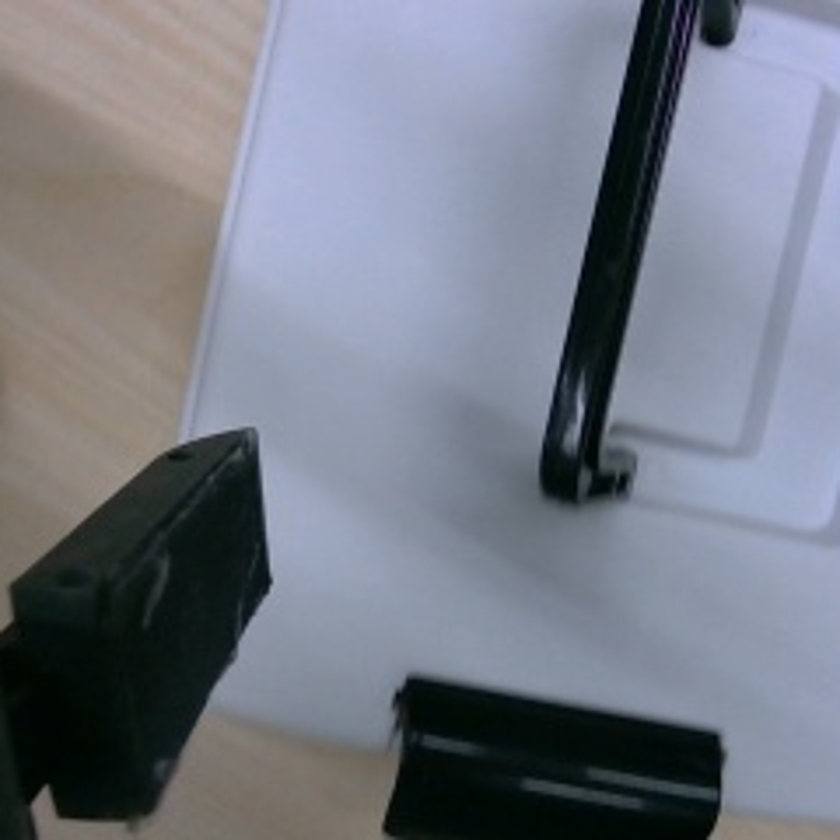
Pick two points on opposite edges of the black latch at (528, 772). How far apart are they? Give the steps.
True size ≈ 6.5 cm
Endpoints: (399, 756), (718, 796)
Size in the image = √((718 − 399)² + (796 − 756)²) = 321 px
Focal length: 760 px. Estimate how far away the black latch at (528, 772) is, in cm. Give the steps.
Distance = focal length × true size ÷ size in the image = 760 × 6.5 ÷ 321 = 15.4 cm
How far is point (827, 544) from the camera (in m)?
0.161
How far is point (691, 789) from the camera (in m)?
0.154
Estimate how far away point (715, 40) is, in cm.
15.8
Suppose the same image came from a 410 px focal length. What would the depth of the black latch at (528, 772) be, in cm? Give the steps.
Distance = focal length × true size ÷ size in the image = 410 × 6.5 ÷ 321 = 8.3 cm
